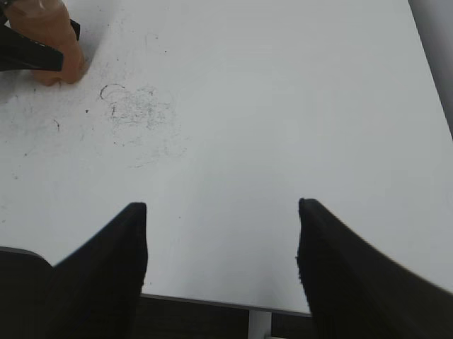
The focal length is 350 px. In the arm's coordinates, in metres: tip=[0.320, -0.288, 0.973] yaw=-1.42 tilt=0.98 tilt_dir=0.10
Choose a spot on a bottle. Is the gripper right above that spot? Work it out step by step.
Bottle: at (43, 20)
Going straight down, the gripper lands at: (204, 313)
Gap right in the image ≈ -0.160 m
Gap up in the image ≈ 0.250 m
Image right, in the arm's axes = (cos(yaw), sin(yaw)) = (cos(-1.42), sin(-1.42)) = (0.150, -0.989)
Image up, in the arm's axes = (-sin(yaw), cos(yaw)) = (0.989, 0.150)
Move = gap right · image right + gap up · image up = -0.160 · (0.150, -0.989) + 0.250 · (0.989, 0.150) = (0.223, 0.196) m
Goal = tip + move = (0.320, -0.288) + (0.223, 0.196) = (0.543, -0.092) m
Length of the move = √(0.223² + 0.196²) = 0.297 m
Lined up (within 0.02 m)? 0.297 ≥ 0.02, so no
